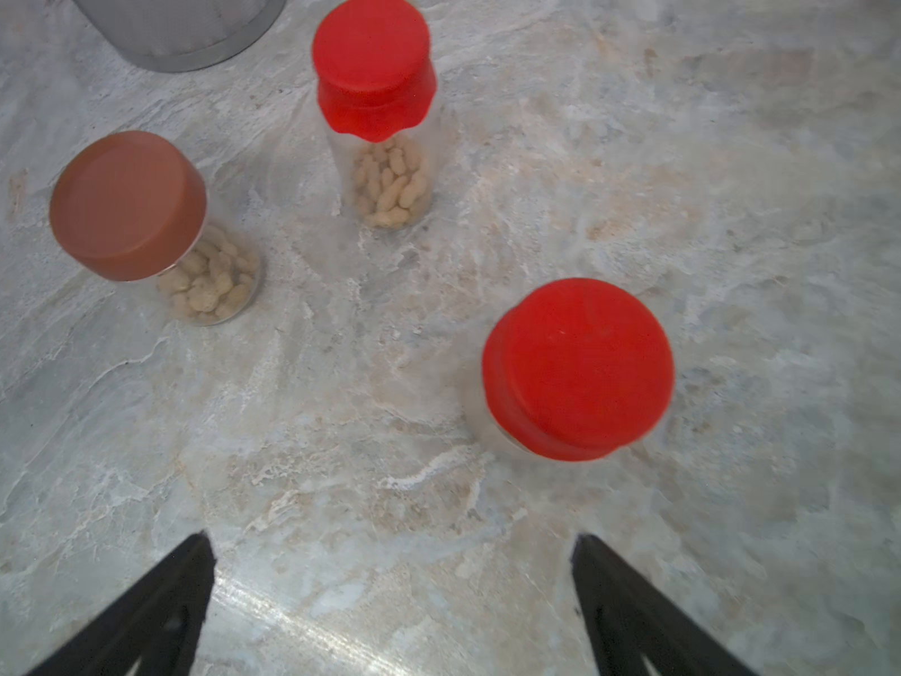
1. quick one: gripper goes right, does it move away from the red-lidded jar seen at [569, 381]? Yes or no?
No
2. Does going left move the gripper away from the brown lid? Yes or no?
No
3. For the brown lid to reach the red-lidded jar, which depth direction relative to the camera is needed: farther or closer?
Closer
